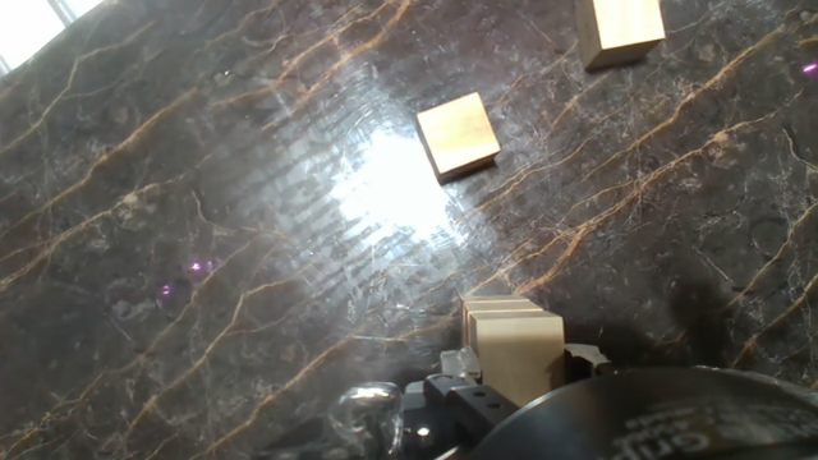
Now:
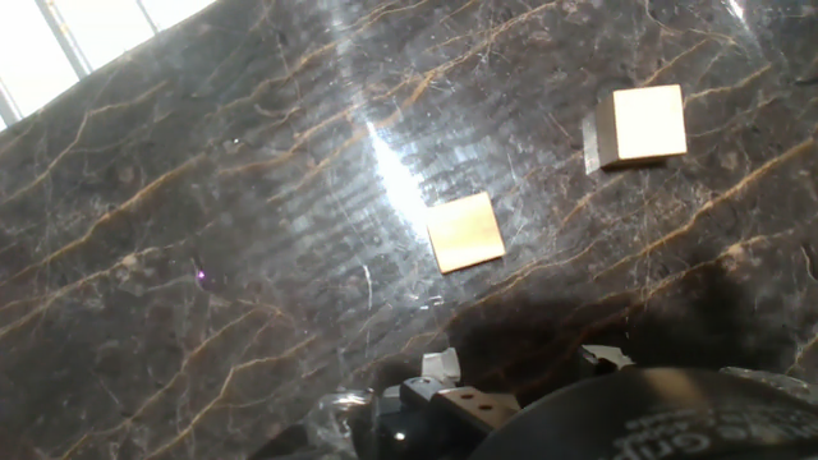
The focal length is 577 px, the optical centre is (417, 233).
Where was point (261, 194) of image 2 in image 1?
[255, 123]
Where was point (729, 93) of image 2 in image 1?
out of view
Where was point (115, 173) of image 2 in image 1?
[110, 114]
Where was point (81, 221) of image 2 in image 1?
[79, 165]
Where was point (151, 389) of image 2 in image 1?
[162, 323]
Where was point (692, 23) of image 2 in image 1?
out of view
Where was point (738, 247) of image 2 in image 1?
[722, 134]
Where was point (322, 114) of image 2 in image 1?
[309, 40]
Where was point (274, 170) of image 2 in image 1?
[265, 98]
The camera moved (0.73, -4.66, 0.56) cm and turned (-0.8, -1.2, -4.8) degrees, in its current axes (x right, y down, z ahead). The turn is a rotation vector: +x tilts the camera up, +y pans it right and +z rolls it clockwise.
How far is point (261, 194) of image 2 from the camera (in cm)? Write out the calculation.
In image 1: (255, 123)
Lens distortion: small
With the camera's turn undone = (255, 123) rotated by (0.8, 1.2, 4.8) degrees = (278, 103)
Disparity in y = 103 - 194 = -91 px
Pixels from centre = 103 - 233 = -130 px
Depth = (focal length × move down - pixels from centre × move ahead) / disparity = (577 × (-4.66) - (-130) × 0.56) / (-91) = (-2688.82 - (-72.8)) / (-91) = -2616.02 / (-91) = 28.7 cm
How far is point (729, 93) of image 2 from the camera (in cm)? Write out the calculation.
In image 1: out of view, so can't triangulate
Estimated depth ≈ 28.3 cm
